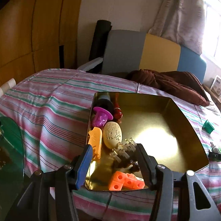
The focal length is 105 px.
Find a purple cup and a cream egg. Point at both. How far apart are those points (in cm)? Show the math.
Purple cup: pixel (102, 117), depth: about 25.4 cm
Cream egg: pixel (113, 134), depth: about 22.2 cm
Gap in the image plane: about 4.6 cm
Depth gap = 25.4 - 22.2 = 3.2 cm
Total distance = sqrt(gap in the image plane^2 + depth gap^2) = sqrt(4.6^2 + 3.2^2) = 5.6 cm
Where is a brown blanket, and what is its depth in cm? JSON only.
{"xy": [170, 83], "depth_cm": 48.9}
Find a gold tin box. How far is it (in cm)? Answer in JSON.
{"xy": [191, 136], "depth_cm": 23.8}
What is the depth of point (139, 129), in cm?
29.3
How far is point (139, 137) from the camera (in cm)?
27.1
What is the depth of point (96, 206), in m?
0.143
